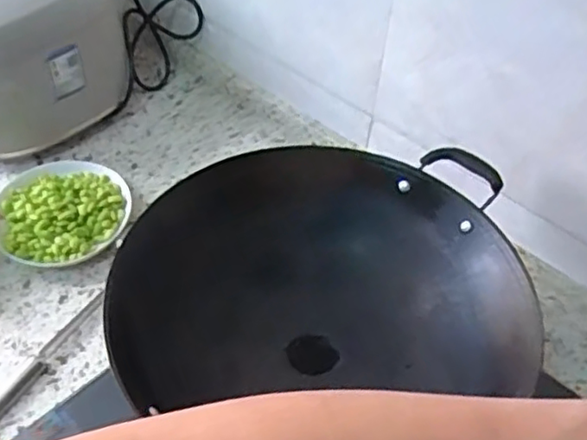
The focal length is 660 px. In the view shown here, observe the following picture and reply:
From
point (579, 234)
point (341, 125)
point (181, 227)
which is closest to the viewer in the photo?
point (181, 227)

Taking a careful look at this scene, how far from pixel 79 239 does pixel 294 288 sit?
0.277m

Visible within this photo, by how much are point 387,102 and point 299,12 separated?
0.493ft

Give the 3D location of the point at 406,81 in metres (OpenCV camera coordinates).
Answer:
(0.123, -0.151, 0.743)

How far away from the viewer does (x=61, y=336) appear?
2.237 ft

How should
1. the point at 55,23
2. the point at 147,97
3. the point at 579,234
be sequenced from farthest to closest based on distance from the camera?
1. the point at 147,97
2. the point at 55,23
3. the point at 579,234

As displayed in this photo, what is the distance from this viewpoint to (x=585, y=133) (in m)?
0.617

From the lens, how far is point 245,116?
0.949 meters

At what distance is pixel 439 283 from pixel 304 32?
35.6cm

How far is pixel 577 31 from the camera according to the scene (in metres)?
0.579

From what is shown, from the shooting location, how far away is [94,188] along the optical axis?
0.793 meters

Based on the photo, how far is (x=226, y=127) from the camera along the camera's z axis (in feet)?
3.061

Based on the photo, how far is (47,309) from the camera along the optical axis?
28.15 inches

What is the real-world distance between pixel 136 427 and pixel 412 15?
1.821 feet

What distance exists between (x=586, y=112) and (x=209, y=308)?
1.261ft

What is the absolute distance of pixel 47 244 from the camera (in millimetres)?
745

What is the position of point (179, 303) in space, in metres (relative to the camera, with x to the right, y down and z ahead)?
(-0.108, 0.079, 0.612)

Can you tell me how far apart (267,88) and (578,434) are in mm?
730

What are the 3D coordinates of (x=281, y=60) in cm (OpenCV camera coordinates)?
(-1.7, -20.2, 85.0)

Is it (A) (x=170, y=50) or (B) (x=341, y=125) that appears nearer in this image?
(B) (x=341, y=125)

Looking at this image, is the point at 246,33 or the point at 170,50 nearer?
the point at 246,33

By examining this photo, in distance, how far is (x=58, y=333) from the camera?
683 mm

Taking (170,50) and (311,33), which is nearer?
(311,33)
